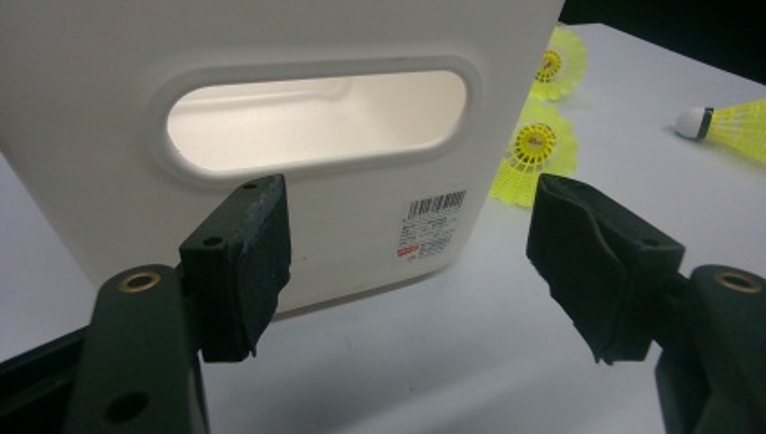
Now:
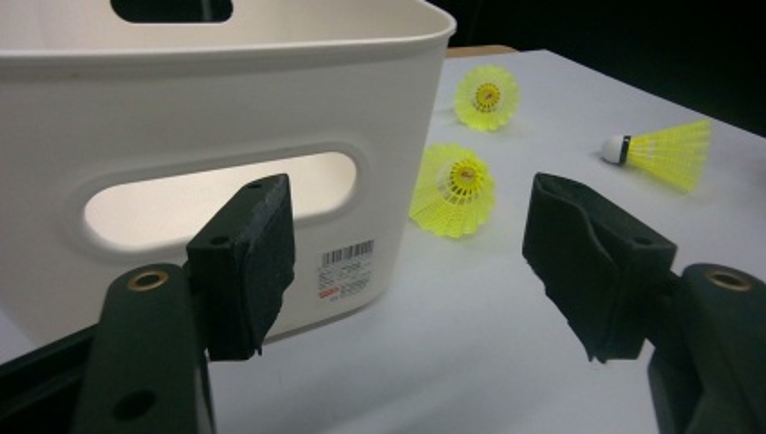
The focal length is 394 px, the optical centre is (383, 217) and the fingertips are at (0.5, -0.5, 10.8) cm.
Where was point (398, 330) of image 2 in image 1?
[469, 301]
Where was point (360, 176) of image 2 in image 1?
[469, 107]
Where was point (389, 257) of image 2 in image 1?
[474, 215]
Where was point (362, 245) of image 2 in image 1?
[453, 195]
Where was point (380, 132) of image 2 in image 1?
[500, 53]
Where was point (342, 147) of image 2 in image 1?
[459, 65]
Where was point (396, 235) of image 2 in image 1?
[485, 189]
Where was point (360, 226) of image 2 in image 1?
[456, 172]
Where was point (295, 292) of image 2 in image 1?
[373, 245]
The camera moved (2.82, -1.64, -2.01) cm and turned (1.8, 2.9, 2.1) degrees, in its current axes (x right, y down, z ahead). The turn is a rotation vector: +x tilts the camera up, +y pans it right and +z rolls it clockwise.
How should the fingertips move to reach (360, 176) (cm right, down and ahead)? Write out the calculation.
Same point in image 1: (469, 107)
Lens distortion: small
Corrected for the turn = (469, 107) rotated by (-1.8, -2.9, -2.1) degrees = (444, 119)
Disparity in x = 444 − 360 = 84 px
Pixels from centre = 444 − 383 = 61 px
Depth = (focal length × move right − pixels from centre × move ahead) / disparity = (394 × 2.82 − 61 × (-2.01)) / 84 = (1111.08 − (-122.61)) / 84 = 1233.69 / 84 = 14.7 cm
Right of the camera = (x − centre x) × depth / focal length = (360 − 383) × 14.7 / 394 = -0.9 cm
Down from the camera = (y − centre y) × depth / focal length = (176 − 217) × 14.7 / 394 = -1.5 cm
Offset = (right, down, depth) − fingertips = (-0.9, -1.5, 14.7) − (0.5, -0.5, 10.8) = (-1.4, -1.0, 3.9) cm
Between the fingers? no
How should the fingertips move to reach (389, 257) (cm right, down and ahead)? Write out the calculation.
Same point in image 1: (474, 215)
Lens distortion: small
Corrected for the turn = (474, 215) rotated by (-1.8, -2.9, -2.1) degrees = (453, 224)
Disparity in x = 453 − 389 = 64 px
Pixels from centre = 453 − 383 = 70 px
Depth = (focal length × move right − pixels from centre × move ahead) / disparity = (394 × 2.82 − 70 × (-2.01)) / 64 = (1111.08 − (-140.7)) / 64 = 1251.78 / 64 = 19.6 cm
Right of the camera = (x − centre x) × depth / focal length = (389 − 383) × 19.6 / 394 = 0.3 cm
Down from the camera = (y − centre y) × depth / focal length = (257 − 217) × 19.6 / 394 = 2.0 cm
Offset = (right, down, depth) − fingertips = (0.3, 2.0, 19.6) − (0.5, -0.5, 10.8) = (-0.2, 2.5, 8.8) cm
Between the fingers? no
